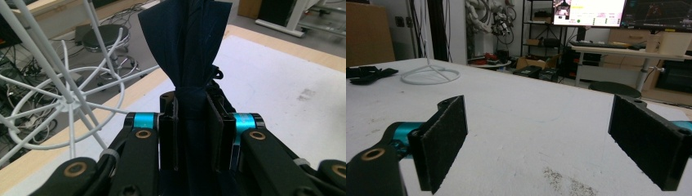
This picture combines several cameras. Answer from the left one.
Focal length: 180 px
- Identify the one closer to the camera: the surface at (188,118) or the surface at (112,25).
- The surface at (188,118).
- Estimate the distance from the camera to the surface at (8,72). I need it in meters.
- 1.21 metres.
- quick q: the surface at (20,95) farther from cam than the surface at (100,53)? Return a boolean.
- False
- How far is it from the surface at (188,118) over to the surface at (100,53), in meters?
- 1.92 metres.
- How far off is the surface at (238,93) from whoever took this picture, in meters?
- 0.43 metres.
- Report the depth value at the surface at (149,20). I need it in meters.
- 0.09 metres.
